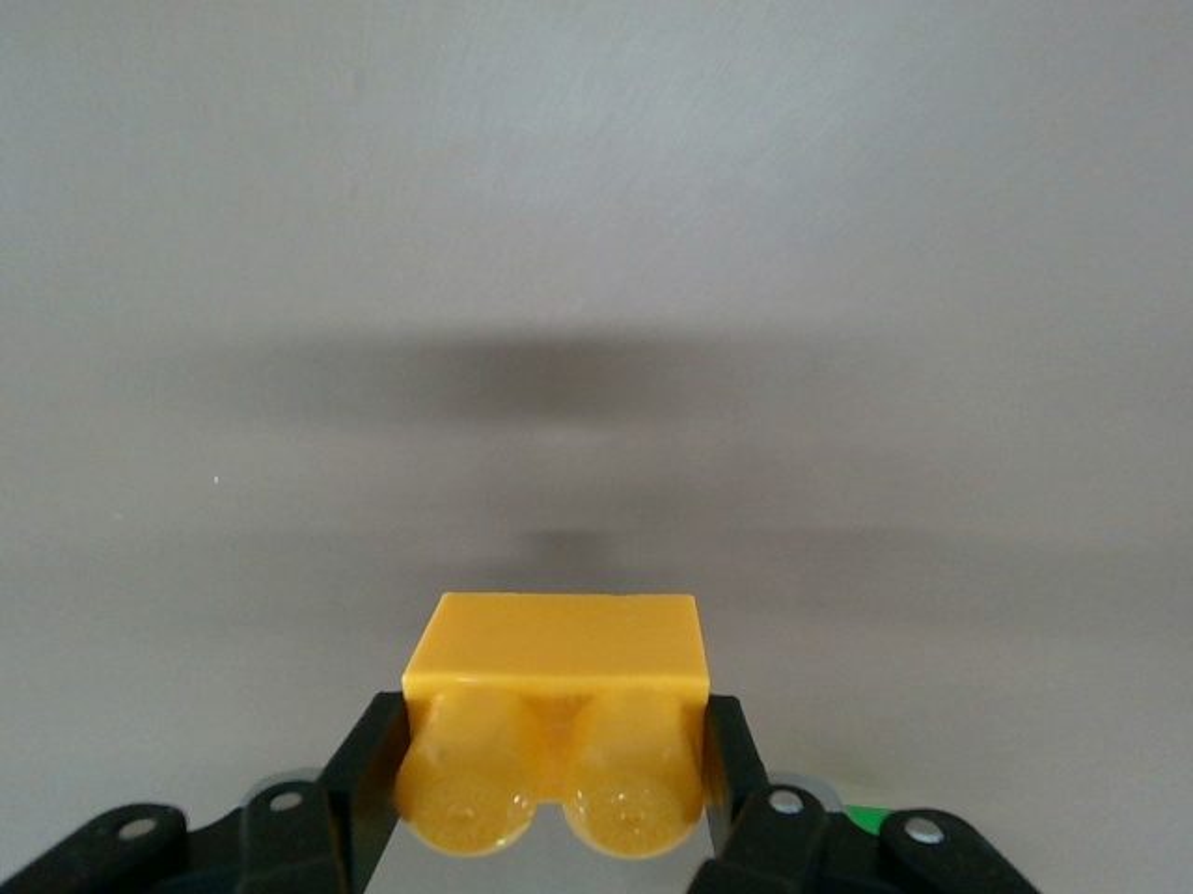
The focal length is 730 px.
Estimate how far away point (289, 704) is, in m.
0.29
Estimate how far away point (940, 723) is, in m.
0.29
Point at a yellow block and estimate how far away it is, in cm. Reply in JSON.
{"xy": [545, 697], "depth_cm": 14.1}
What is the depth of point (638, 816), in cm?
13.0
